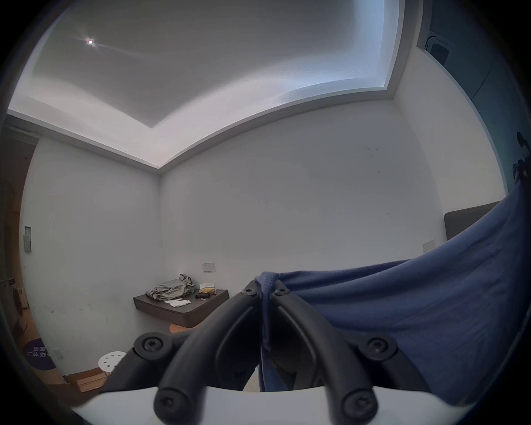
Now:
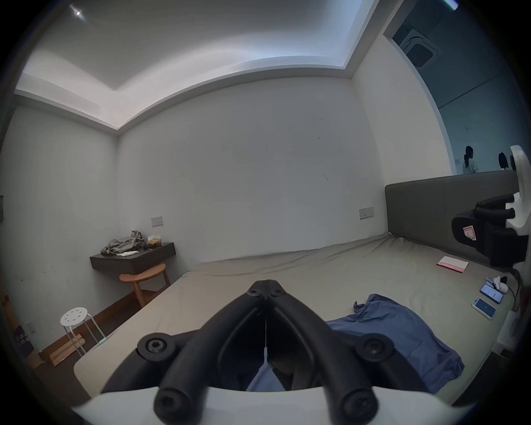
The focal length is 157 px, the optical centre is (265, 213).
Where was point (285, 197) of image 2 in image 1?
[350, 242]
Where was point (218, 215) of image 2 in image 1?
[278, 264]
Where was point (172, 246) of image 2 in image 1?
[227, 294]
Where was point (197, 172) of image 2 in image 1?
[252, 218]
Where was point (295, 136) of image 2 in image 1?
[354, 173]
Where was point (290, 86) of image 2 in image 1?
[339, 116]
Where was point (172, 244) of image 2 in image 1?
[226, 292]
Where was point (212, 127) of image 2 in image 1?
[264, 168]
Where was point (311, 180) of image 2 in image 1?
[375, 220]
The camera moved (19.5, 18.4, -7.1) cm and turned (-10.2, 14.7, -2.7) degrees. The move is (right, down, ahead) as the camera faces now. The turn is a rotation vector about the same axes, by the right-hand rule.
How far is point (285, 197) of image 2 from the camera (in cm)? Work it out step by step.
Same point in image 1: (350, 242)
Lens distortion: too large to triangulate
Estimated depth ≈ 140.1 cm
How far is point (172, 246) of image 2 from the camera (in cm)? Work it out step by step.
Same point in image 1: (227, 294)
Lens distortion: too large to triangulate
Estimated depth ≈ 146.5 cm
